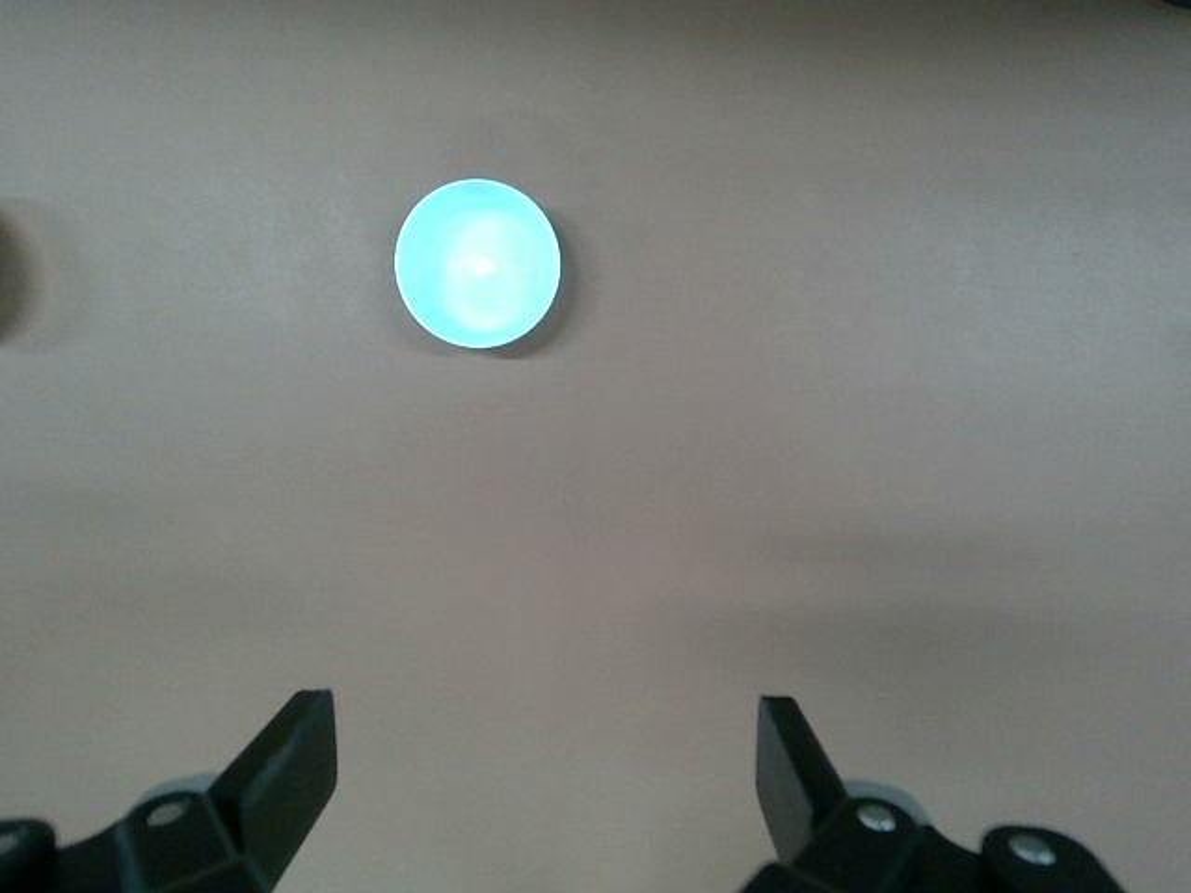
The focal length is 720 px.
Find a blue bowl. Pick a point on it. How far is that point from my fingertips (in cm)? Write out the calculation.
Where the fingertips would meet: pixel (552, 711), depth ≈ 16.4 cm
Blue bowl: pixel (477, 259), depth ≈ 55.9 cm
Ahead = object depth − fingertip depth = 55.9 − 16.4 = 39.5 cm
Right of the fingertips ≈ -8.5 cm
Down from the fingertips ≈ -20.7 cm
Distance = √(ahead² + right² + down²) = √(39.5² + (-8.5)² + (-20.7)²) = 45.4 cm
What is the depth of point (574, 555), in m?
0.591
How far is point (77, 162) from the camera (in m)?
0.554
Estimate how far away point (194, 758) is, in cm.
61.5
